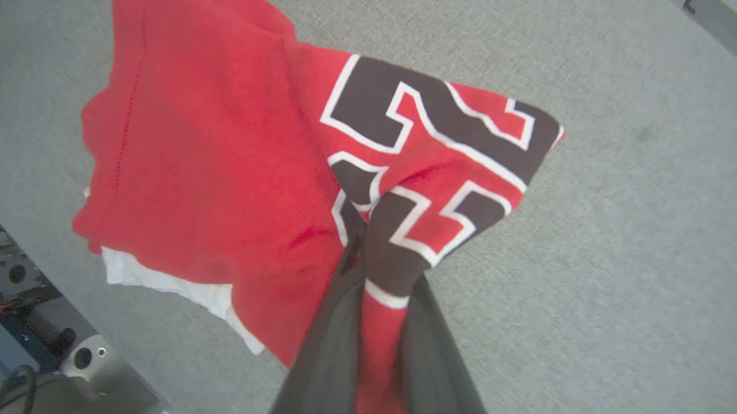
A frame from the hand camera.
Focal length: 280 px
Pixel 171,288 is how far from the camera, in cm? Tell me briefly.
Pixel 171,288 has a depth from the camera of 16.0 centimetres.
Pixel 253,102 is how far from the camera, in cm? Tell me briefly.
Pixel 253,102 has a depth from the camera of 14.7 centimetres.
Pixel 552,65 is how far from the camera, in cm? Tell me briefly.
Pixel 552,65 has a depth from the camera of 19.0 centimetres.
